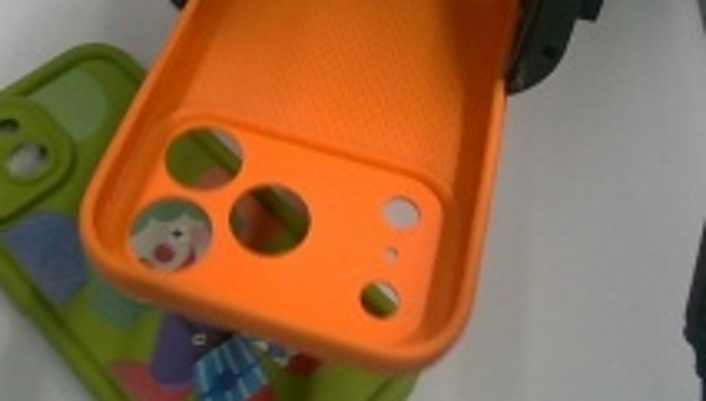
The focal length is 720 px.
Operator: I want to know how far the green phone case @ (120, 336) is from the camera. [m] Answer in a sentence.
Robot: The distance from the camera to the green phone case @ (120, 336) is 0.189 metres.
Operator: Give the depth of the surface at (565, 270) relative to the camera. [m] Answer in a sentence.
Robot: The surface at (565, 270) lies at roughly 0.235 metres from the camera.
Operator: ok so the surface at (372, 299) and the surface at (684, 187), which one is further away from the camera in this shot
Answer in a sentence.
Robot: Comparing how far the surface at (372, 299) and the surface at (684, 187) are from the camera, the farther is the surface at (684, 187).
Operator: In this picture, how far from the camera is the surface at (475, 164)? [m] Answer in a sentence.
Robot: The photo places the surface at (475, 164) at a depth of 0.156 metres.
